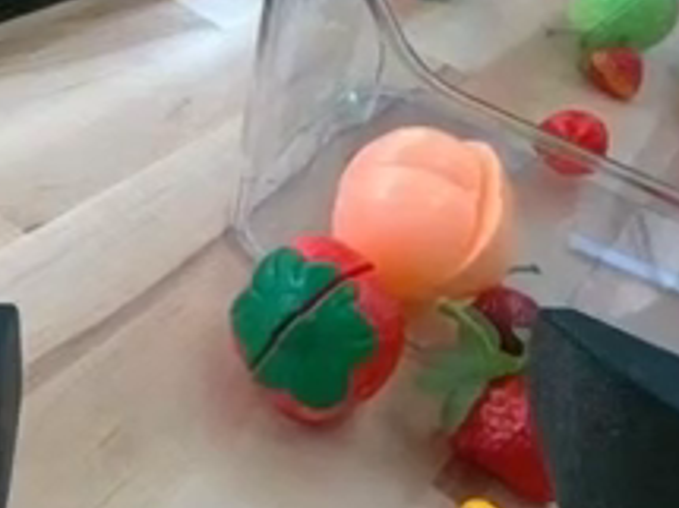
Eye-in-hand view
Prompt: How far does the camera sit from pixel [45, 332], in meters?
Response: 0.300

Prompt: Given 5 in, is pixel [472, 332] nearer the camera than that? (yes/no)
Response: no

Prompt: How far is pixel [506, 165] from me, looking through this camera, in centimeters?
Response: 27.6

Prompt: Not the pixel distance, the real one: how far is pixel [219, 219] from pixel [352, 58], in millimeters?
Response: 107

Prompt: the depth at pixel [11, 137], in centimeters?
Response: 37.3

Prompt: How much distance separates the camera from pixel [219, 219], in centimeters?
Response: 36.6

